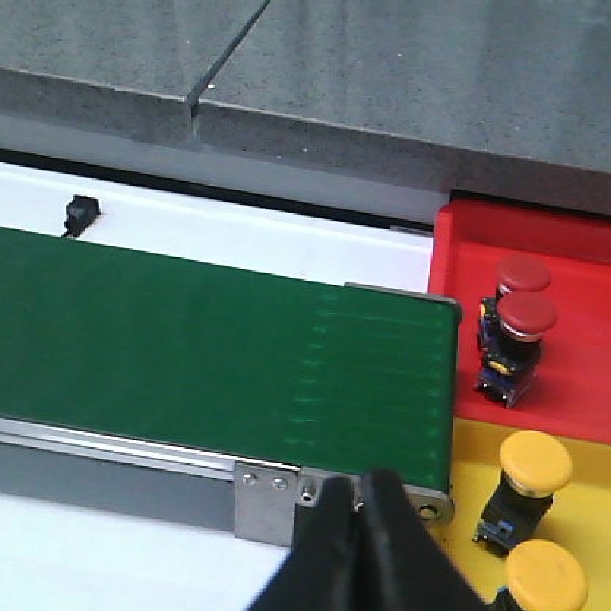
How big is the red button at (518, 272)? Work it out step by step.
True size ≈ 3.5 cm
Edges: (497, 272), (548, 272)
Size in the image = 548 - 497 = 51 px
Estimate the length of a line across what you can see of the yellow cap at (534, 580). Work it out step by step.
True size ≈ 3.5 cm
Edges: (507, 580), (585, 580)
Size in the image = 585 - 507 = 78 px
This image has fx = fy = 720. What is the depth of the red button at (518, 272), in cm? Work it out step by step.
Distance = focal length * true size / size in the image = 720 * 3.5 / 51 = 49.4 cm
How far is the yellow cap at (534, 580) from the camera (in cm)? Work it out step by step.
Distance = focal length * true size / size in the image = 720 * 3.5 / 78 = 32.3 cm
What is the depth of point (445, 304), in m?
0.469
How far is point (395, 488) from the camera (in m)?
0.107
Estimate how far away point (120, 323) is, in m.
0.425
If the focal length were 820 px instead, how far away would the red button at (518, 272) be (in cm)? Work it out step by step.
Distance = focal length * true size / size in the image = 820 * 3.5 / 51 = 56.3 cm
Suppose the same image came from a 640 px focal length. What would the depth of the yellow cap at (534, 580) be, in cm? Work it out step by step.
Distance = focal length * true size / size in the image = 640 * 3.5 / 78 = 28.7 cm
